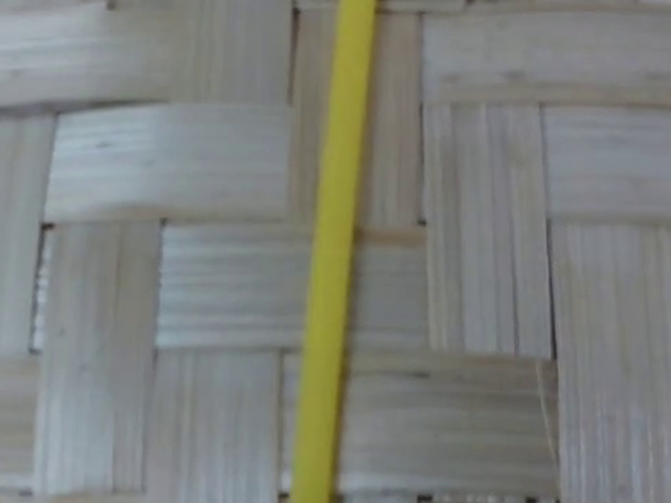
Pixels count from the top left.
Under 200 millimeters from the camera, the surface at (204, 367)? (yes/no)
Yes.

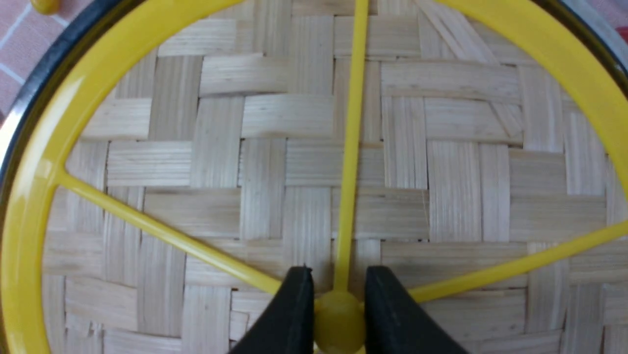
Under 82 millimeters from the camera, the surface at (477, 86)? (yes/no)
No.

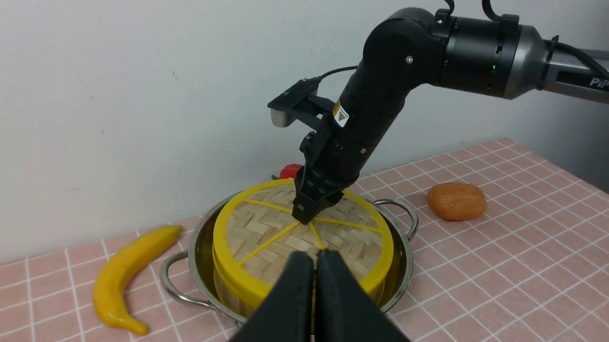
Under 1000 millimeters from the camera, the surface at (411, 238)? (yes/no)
Yes.

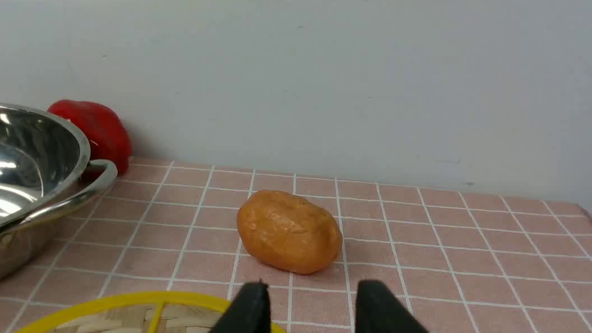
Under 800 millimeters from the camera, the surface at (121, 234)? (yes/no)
Yes.

